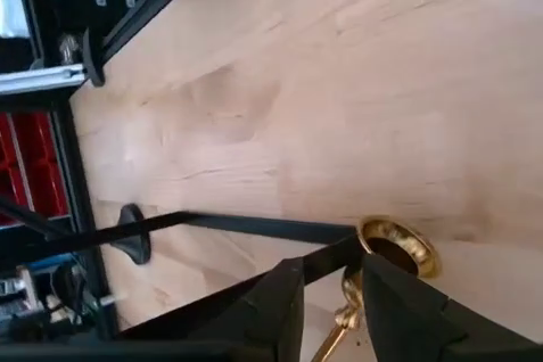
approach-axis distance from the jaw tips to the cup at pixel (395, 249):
27 mm
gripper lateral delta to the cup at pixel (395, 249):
25 mm right
